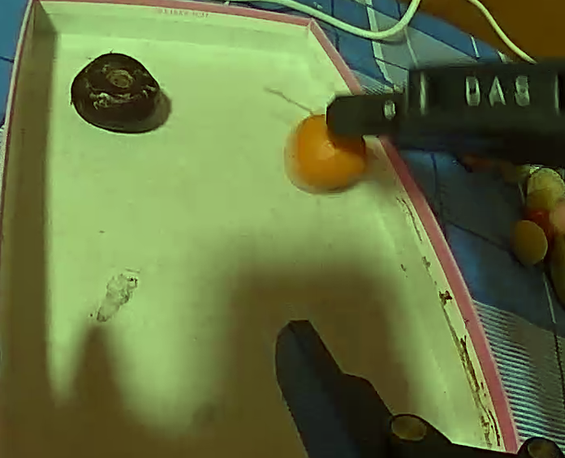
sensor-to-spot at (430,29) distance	0.48 m.
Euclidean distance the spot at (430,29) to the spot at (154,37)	0.32 m.
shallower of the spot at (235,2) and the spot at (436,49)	The spot at (235,2).
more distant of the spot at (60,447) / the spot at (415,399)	The spot at (415,399).
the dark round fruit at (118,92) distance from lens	0.22 m.
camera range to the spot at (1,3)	0.27 m.
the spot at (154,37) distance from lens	0.29 m.
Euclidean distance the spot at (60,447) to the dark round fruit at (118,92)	0.16 m.
